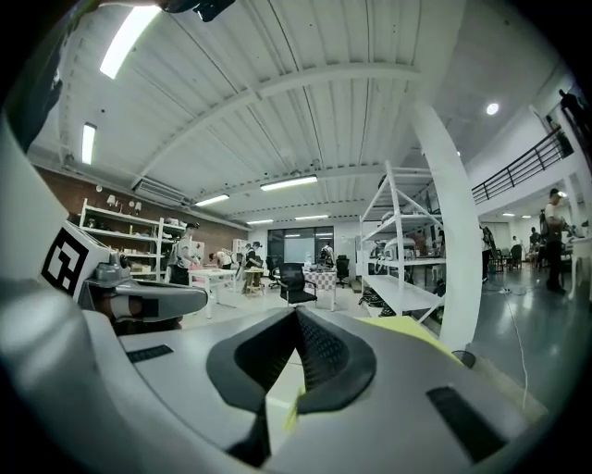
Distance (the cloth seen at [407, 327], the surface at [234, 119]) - 9 ft.
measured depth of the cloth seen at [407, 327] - 2 ft.
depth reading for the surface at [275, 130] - 6 ft.
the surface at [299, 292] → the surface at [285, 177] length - 8 ft.
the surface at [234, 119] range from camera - 5 ft.
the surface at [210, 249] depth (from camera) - 15 ft.
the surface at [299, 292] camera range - 8 ft.
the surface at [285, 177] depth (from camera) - 10 ft.
